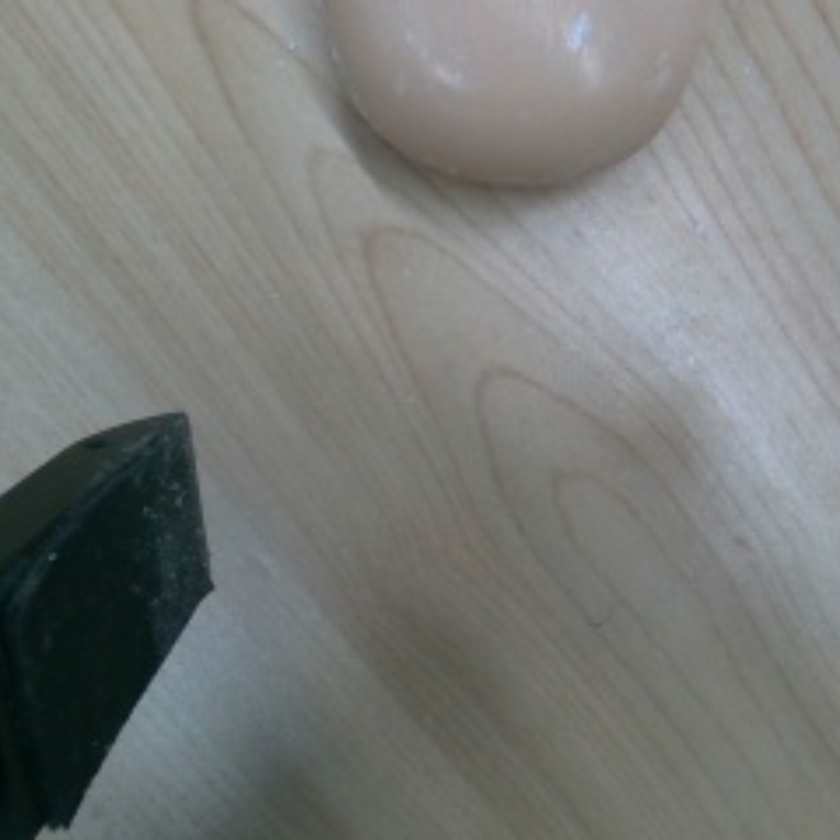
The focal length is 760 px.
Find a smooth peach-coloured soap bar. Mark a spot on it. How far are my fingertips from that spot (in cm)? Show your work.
Where the fingertips would meet: pixel (576, 463), depth ≈ 11.2 cm
Smooth peach-coloured soap bar: pixel (516, 92), depth ≈ 10.4 cm
Ahead = object depth - fingertip depth = 10.4 - 11.2 = -0.8 cm
Right of the fingertips ≈ -0.9 cm
Down from the fingertips ≈ -5.1 cm
Total distance = √(ahead² + right² + down²) = √((-0.8)² + (-0.9)² + (-5.1)²) = 5.2 cm
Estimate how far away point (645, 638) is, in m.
0.135
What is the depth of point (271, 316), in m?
0.123
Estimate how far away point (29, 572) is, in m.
0.060
